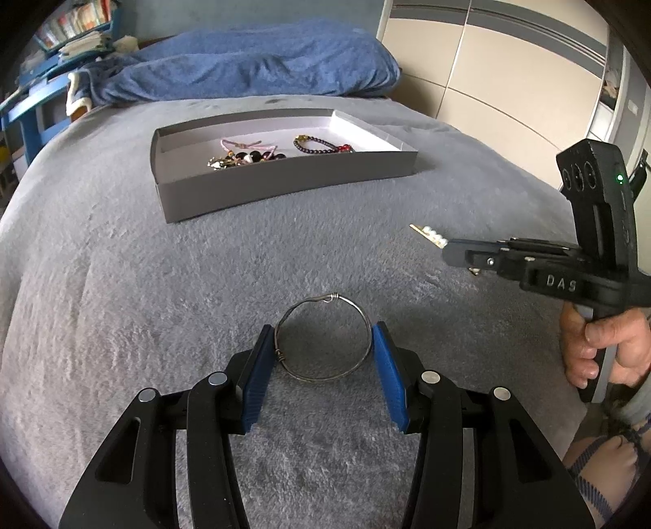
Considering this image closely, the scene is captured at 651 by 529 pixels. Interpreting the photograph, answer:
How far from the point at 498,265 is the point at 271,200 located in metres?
0.185

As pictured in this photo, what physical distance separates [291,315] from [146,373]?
86 mm

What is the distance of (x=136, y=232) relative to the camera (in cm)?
15.7

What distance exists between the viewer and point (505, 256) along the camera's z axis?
0.430 feet

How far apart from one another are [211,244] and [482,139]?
59.90 inches

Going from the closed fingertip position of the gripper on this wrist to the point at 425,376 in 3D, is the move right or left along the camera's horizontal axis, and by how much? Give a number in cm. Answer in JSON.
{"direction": "right", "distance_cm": 3.3}

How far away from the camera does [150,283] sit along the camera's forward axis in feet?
0.428

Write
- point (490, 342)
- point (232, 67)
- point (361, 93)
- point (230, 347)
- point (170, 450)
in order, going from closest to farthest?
point (170, 450) < point (230, 347) < point (490, 342) < point (232, 67) < point (361, 93)

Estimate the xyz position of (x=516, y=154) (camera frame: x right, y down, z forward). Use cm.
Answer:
(99.9, -60.2, 92.5)

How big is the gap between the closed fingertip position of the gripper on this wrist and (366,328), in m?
0.024

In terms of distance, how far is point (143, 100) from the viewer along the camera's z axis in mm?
562

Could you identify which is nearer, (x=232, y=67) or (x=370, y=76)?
(x=232, y=67)

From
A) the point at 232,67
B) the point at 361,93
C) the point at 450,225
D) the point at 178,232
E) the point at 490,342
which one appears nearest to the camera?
the point at 490,342

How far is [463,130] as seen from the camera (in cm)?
117.1

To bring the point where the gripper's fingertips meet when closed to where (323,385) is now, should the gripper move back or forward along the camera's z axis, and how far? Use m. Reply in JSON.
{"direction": "back", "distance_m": 0.021}

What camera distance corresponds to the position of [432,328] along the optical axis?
0.460ft

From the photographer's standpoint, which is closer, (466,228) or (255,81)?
(466,228)

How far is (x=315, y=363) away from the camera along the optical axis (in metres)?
0.117

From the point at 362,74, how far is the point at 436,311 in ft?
3.397

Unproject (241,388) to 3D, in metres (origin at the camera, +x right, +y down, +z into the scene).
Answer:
(-0.028, 0.039, 0.073)

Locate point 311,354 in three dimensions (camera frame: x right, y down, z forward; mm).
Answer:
(-7, 42, 120)

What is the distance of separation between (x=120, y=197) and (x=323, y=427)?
27.0 cm

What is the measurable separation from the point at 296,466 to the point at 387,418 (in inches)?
1.87

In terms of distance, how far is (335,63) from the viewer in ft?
2.509

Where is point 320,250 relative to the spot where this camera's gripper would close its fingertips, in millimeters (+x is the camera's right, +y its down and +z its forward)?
(-3, -48, 43)

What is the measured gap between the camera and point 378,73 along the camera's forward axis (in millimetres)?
790

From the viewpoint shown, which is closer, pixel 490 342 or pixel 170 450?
pixel 170 450
